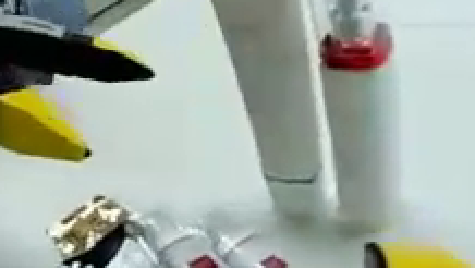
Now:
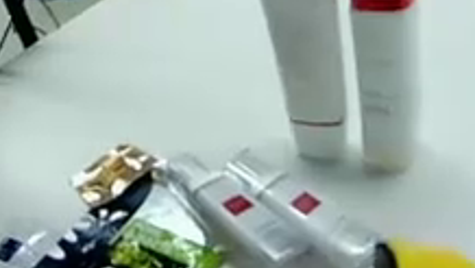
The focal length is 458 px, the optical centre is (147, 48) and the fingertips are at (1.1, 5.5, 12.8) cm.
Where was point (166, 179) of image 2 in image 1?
[138, 234]
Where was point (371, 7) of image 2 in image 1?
[342, 64]
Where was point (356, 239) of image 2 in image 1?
out of view
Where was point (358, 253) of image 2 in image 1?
out of view
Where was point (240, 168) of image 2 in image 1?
[209, 227]
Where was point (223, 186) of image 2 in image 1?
[190, 245]
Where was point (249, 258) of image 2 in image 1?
out of view
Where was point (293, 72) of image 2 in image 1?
[265, 129]
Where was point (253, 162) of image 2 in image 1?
[222, 221]
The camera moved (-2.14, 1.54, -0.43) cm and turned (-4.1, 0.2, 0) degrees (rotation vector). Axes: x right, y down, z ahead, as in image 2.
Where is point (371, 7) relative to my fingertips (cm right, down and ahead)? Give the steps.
In image 1: (342, 64)
Lens distortion: too large to triangulate
Estimated depth ≈ 22.8 cm
Right of the camera ≈ 12.2 cm
Down from the camera ≈ -2.2 cm
Offset = (right, down, depth) - fingertips = (12.2, -2.2, 22.8) - (1.1, 5.5, 12.8) = (11.1, -7.7, 10.0) cm
Between the fingers? no
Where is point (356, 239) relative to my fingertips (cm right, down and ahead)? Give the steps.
In image 1: out of view, so can't triangulate
Estimated depth ≈ 20.1 cm
Right of the camera ≈ 10.6 cm
Down from the camera ≈ 9.7 cm
Offset = (right, down, depth) - fingertips = (10.6, 9.7, 20.1) - (1.1, 5.5, 12.8) = (9.5, 4.2, 7.3) cm
Between the fingers? no
